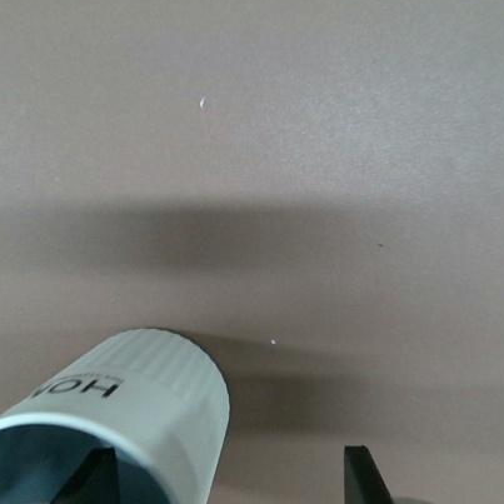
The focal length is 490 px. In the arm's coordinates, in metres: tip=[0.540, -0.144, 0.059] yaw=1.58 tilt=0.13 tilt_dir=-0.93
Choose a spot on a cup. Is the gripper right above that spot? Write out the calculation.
Cup: at (160, 403)
Where the gripper would land: (254, 383)
Error right in the image ≈ -0.025 m
Error up in the image ≈ 0.018 m (as if seen from straight overhead; perspective puts the point's pixel below the landing spot)
Image right, in the arm's axes = (cos(yaw), sin(yaw)) = (cos(1.58), sin(1.58)) = (-0.009, 1.000)
Image up, in the arm's axes = (-sin(yaw), cos(yaw)) = (-1.000, -0.009)
Move = error right × image right + error up × image up = -0.025 × (-0.009, 1.000) + 0.018 × (-1.000, -0.009) = (-0.018, -0.025) m
Target = tip + move = (0.540, -0.144) + (-0.018, -0.025) = (0.522, -0.169) m
Distance to move = √((-0.018)² + (-0.025)²) = 0.031 m
Lined up (within 0.02 m)? 0.031 ≥ 0.02, so no
